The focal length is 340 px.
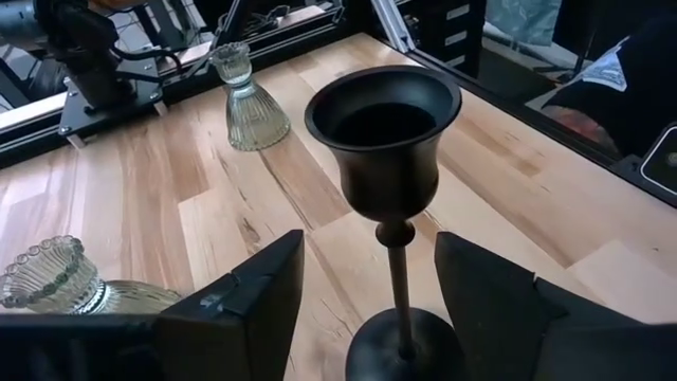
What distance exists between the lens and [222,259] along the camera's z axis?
0.884 ft

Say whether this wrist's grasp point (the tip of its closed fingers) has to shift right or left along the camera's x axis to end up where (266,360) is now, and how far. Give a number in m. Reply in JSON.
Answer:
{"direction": "left", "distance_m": 0.025}

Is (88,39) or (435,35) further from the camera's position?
(435,35)

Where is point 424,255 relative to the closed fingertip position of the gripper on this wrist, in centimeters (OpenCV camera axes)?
(5.0, 2.5, 13.4)

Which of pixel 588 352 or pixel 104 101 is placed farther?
pixel 104 101

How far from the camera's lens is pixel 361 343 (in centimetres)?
19.7

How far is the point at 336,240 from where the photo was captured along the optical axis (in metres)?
0.265

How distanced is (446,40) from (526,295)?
2.094 feet

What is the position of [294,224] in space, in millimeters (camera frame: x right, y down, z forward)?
(-38, 26, 283)

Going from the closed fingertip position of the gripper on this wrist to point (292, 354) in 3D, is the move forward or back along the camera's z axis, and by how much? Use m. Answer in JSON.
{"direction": "forward", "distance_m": 0.101}

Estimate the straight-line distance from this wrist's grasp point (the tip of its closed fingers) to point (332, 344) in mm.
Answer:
126

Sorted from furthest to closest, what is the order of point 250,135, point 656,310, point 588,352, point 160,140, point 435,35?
point 435,35 → point 160,140 → point 250,135 → point 656,310 → point 588,352

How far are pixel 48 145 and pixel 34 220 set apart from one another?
0.454ft

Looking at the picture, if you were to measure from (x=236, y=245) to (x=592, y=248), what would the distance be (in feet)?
0.847

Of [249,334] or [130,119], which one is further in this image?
[130,119]

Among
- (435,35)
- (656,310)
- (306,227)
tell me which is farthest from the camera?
(435,35)

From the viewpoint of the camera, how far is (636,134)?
0.848 ft

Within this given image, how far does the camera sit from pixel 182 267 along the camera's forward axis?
271mm

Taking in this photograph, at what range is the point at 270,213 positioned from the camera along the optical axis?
11.67 inches

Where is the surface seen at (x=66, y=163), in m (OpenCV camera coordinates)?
(-0.330, -0.036, 0.407)

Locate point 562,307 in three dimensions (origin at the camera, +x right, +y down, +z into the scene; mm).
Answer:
(40, 21, 61)

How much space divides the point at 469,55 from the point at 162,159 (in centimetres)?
56.8

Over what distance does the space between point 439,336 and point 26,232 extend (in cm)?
38.9

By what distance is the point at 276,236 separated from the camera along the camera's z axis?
27.7 cm

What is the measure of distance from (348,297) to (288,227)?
83 mm

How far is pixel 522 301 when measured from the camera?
64 millimetres

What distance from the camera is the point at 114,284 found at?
0.204m
